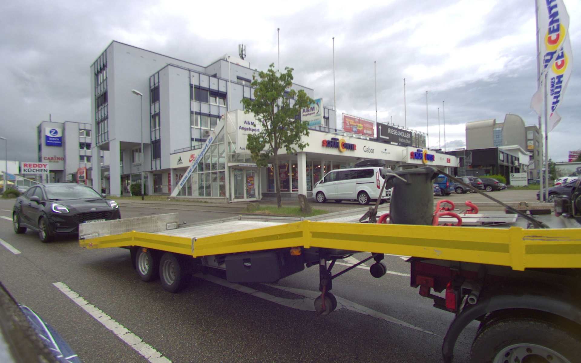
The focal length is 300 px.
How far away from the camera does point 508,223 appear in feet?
7.60

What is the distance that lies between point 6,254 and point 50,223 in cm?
114

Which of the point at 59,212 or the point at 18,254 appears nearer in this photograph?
the point at 18,254

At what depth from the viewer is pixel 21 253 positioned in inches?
260

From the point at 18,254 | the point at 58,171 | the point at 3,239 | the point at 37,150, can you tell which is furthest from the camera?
the point at 37,150

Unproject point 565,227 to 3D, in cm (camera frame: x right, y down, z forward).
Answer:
(192, 31, 207)

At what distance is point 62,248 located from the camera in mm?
7034

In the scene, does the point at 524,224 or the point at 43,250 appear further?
the point at 43,250

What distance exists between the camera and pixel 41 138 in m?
69.9

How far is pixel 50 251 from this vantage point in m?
6.75

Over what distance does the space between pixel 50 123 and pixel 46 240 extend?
8040 centimetres

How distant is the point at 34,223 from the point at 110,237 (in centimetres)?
366

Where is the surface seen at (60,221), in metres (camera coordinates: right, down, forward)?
(-5.57, 0.98, 7.47)

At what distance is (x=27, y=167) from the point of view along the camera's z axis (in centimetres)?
5082

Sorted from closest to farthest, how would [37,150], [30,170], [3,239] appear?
1. [3,239]
2. [30,170]
3. [37,150]

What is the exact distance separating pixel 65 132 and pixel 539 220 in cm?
8708

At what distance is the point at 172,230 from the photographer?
7.41 meters

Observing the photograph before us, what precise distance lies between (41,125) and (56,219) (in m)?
82.1

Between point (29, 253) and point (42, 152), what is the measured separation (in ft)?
269

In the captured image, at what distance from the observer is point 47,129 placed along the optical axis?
228 feet

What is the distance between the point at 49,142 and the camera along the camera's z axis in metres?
69.5

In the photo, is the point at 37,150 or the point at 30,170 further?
the point at 37,150

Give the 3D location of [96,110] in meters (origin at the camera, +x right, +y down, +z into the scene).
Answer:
(-24.06, -8.67, 38.29)
